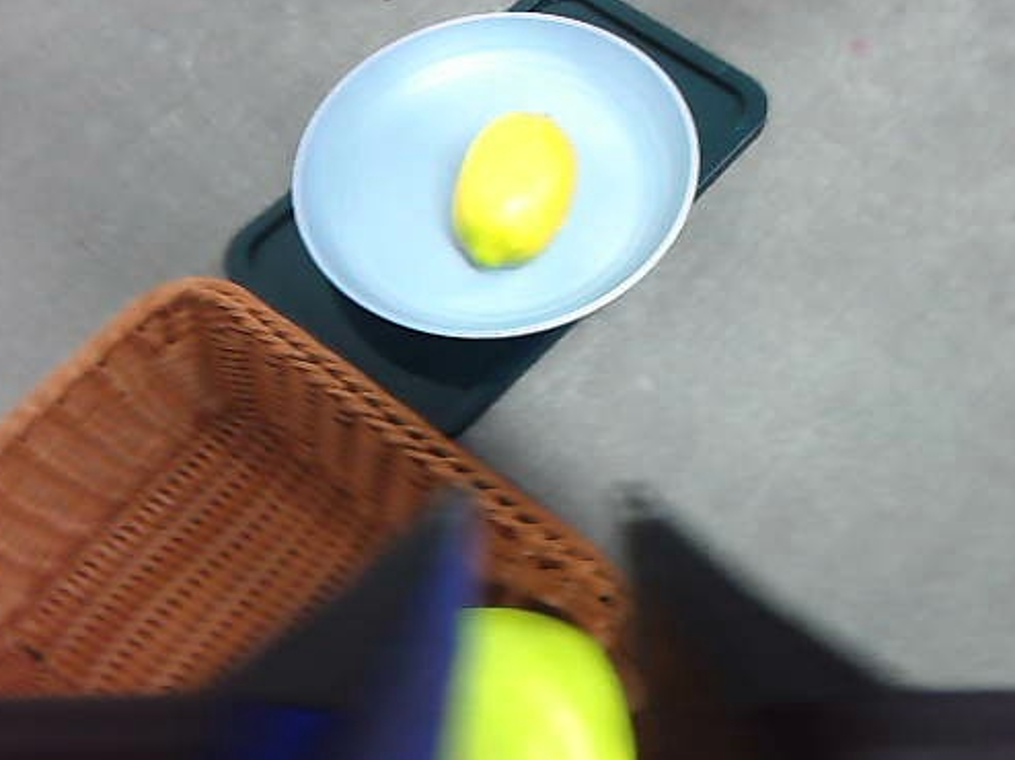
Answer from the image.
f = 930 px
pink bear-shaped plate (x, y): Not in frame
pixel of the lemon: (512, 187)
basket pixel: (140, 489)
plate position in the image: (387, 224)
